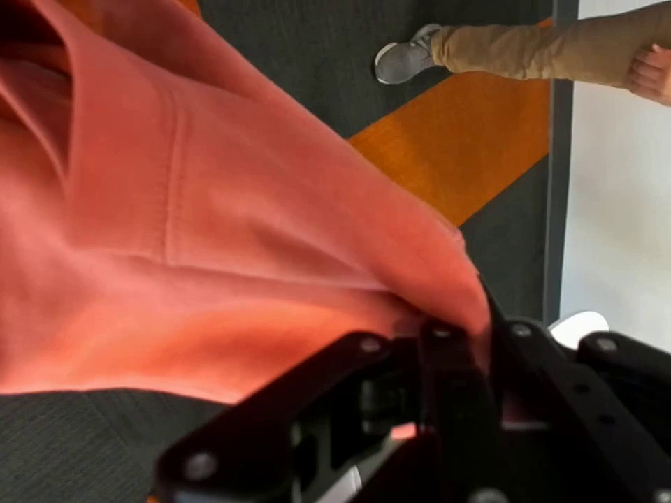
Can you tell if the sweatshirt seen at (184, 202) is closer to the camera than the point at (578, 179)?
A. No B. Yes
B.
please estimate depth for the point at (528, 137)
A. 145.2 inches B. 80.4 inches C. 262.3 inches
B.
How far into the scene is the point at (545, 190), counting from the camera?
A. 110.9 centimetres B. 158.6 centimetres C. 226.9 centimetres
C.
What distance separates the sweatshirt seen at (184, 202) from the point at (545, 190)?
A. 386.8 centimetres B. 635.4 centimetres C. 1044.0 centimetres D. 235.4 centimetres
D.
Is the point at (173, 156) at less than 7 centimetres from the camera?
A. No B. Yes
A.
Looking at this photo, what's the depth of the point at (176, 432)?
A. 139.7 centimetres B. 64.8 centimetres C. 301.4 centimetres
A.
